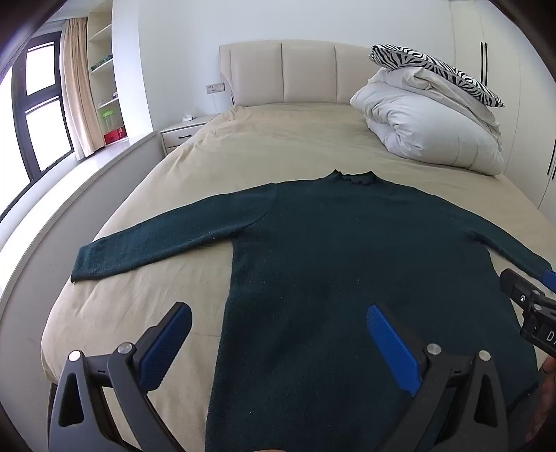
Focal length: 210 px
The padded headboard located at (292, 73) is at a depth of 1356 mm.
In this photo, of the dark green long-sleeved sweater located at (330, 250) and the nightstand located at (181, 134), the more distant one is the nightstand.
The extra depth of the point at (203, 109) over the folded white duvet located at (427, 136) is 1265 mm.
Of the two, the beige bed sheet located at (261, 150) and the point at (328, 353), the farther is the beige bed sheet located at (261, 150).
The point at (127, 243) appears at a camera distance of 298 mm.
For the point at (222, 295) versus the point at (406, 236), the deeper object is the point at (406, 236).
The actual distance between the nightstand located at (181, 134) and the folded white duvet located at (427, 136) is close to 1747 mm.
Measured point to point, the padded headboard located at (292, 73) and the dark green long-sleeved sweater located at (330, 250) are 1753 mm apart.
